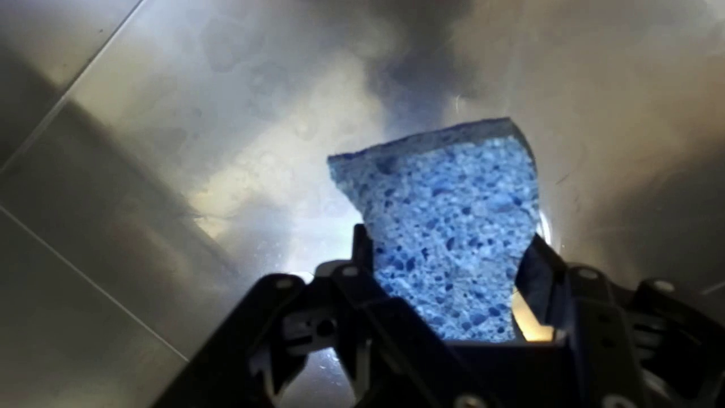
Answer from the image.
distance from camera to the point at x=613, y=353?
8.3 centimetres
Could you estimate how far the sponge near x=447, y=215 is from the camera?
14.5 centimetres
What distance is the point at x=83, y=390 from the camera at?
40.4 centimetres
